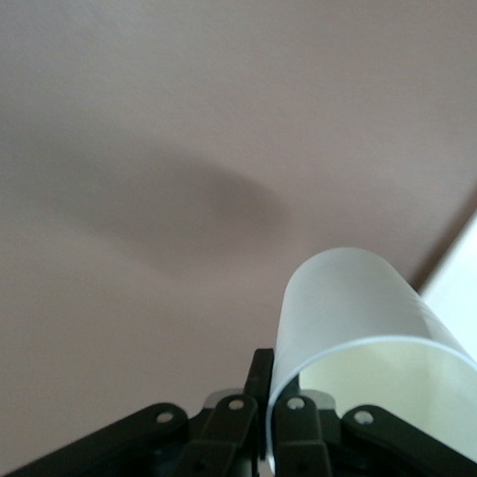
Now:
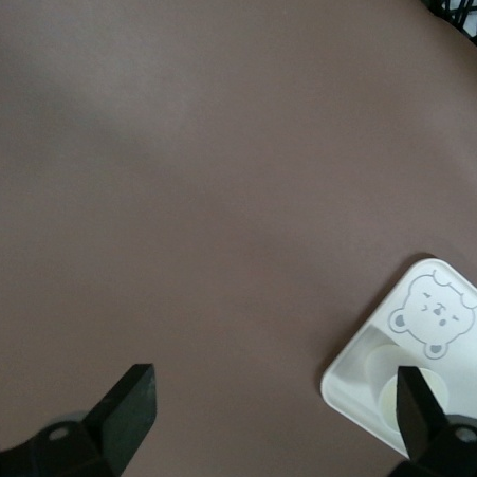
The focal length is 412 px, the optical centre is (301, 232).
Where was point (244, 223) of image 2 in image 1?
[244, 94]
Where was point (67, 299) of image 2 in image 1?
out of view
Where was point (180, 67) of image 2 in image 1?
out of view
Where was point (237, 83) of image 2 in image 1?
out of view
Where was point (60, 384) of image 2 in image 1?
out of view
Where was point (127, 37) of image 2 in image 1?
out of view
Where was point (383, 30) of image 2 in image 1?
out of view
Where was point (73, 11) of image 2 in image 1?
out of view
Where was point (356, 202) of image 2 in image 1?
[432, 38]
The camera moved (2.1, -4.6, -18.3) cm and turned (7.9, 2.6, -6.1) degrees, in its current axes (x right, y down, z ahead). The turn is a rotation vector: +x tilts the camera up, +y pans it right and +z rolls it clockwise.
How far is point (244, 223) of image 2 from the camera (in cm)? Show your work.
In image 1: (244, 94)
Lens distortion: small
With the camera's turn undone = (244, 94) rotated by (-7.9, -2.6, 6.1) degrees = (239, 148)
Disparity in y = 148 - 223 = -75 px
Pixels from centre = 148 - 232 = -84 px
Depth = (focal length * move down - pixels from centre * move ahead) / disparity = (412 * (-4.6) - (-84) * (-18.3)) / (-75) = (-1895.2 - 1537.2) / (-75) = -3432.4 / (-75) = 45.8 cm
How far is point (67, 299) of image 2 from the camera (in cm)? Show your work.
In image 1: out of view, so can't triangulate
Depth ≈ 43.8 cm
